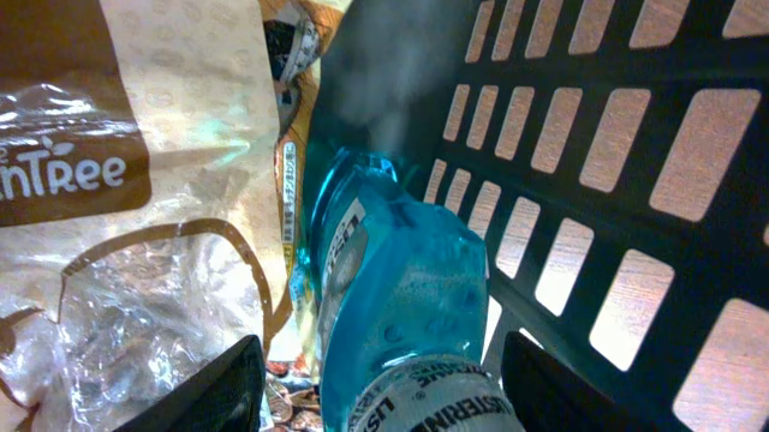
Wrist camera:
Estimate how far from the lens the blue mouthwash bottle @ [397, 276] is. Report lengths in mm. A rough figure will do.
Answer:
86 mm
Determine the left-right offset of the crinkly snack bag @ [145, 228] from the fingertips. Report lengths in mm. A rough figure will do.
Answer:
83 mm to the left
Sideways and up-down adjustment to point the claw at the blue mouthwash bottle @ [397, 276], in mm? A rough figure will do.
Answer:
4 mm to the right, 23 mm up
Report the distance the crinkly snack bag @ [145, 228] lies ahead of the fingertips along the gripper's heading. Report lengths in mm. A rough figure will do.
Answer:
50 mm
